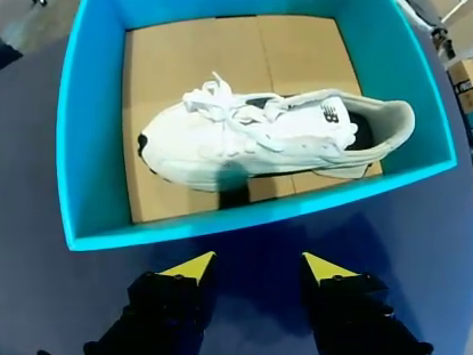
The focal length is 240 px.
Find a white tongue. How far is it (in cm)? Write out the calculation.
Pixel: (320, 119)
Edges: (282, 114), (354, 125)
Span in pixels = sqrt((354 - 282)^2 + (125 - 114)^2) = 73 px
Actual span ≈ 6.8 cm
Distance = focal length * actual span / span in pixels = 240 * 6.8 / 73 = 22.4 cm
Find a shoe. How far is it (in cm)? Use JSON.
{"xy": [217, 139], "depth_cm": 21.4}
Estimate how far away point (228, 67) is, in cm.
31.0
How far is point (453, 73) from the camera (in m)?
0.97
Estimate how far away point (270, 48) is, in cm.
32.7
